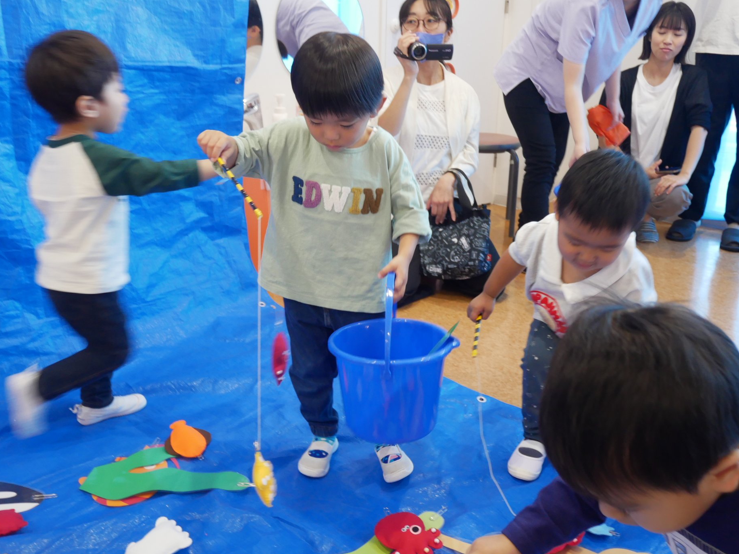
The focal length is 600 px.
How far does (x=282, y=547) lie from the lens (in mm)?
1045

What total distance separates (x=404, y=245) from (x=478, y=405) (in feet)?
1.84

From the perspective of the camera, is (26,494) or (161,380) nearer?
(26,494)

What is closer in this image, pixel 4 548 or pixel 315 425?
pixel 4 548

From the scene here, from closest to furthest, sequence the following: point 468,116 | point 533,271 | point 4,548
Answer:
point 4,548 → point 533,271 → point 468,116

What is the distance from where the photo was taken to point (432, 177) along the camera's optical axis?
2136 mm

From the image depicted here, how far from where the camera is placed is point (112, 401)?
1.43 meters

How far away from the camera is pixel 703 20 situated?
2.90 meters

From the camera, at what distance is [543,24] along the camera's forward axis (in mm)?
1947

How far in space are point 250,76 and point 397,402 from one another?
1.52 meters

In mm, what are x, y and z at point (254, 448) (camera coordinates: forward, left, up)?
(1336, 257, -383)

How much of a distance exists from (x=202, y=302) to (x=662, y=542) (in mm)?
1466

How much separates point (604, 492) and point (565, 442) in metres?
0.06

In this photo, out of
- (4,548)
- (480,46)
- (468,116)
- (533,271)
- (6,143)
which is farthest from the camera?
(480,46)

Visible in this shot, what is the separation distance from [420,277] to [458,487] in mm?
1135

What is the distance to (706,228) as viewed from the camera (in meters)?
3.24

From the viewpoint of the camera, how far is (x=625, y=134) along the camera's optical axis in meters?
2.26

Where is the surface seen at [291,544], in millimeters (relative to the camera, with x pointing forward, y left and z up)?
(1052, 137, -472)

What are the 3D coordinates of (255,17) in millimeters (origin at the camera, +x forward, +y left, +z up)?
(2103, 400, 908)

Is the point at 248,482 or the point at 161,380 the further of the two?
the point at 161,380

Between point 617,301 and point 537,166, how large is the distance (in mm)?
1672

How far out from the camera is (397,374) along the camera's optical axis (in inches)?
41.0

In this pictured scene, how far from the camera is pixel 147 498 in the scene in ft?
3.78
